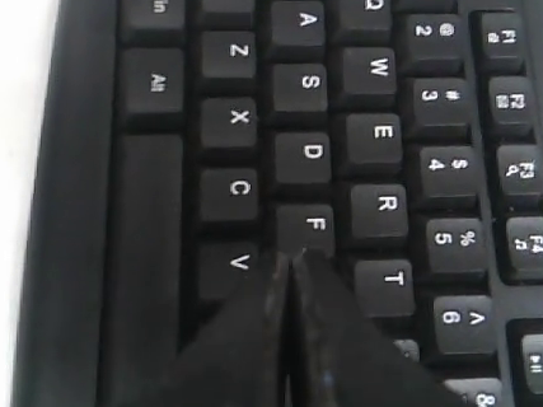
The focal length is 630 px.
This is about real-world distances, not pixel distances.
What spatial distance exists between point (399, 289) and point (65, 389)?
0.082m

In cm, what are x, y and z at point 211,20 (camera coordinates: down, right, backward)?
(-4.9, -1.6, -16.7)

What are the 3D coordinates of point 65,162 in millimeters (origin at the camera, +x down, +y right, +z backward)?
(-11, -52, -160)

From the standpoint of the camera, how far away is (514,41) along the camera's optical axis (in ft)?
0.558

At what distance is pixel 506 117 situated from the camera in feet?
0.541

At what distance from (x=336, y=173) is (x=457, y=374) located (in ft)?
0.184

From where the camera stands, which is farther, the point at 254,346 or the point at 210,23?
the point at 210,23

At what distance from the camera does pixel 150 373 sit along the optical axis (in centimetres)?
14.9

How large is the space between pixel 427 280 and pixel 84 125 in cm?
9.6

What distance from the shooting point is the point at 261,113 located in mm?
164

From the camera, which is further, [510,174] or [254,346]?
[510,174]

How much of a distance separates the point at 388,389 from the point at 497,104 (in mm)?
116

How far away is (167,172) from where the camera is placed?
0.517ft

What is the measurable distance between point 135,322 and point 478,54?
11.4 centimetres

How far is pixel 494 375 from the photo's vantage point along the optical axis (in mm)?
153

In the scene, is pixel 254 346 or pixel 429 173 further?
pixel 429 173

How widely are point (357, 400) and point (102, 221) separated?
0.103 m

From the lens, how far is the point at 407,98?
0.544ft

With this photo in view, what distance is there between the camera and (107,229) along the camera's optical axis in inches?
6.17

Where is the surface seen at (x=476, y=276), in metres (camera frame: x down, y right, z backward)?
(0.018, 0.051, -0.158)

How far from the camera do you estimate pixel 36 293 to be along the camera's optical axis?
0.510 ft
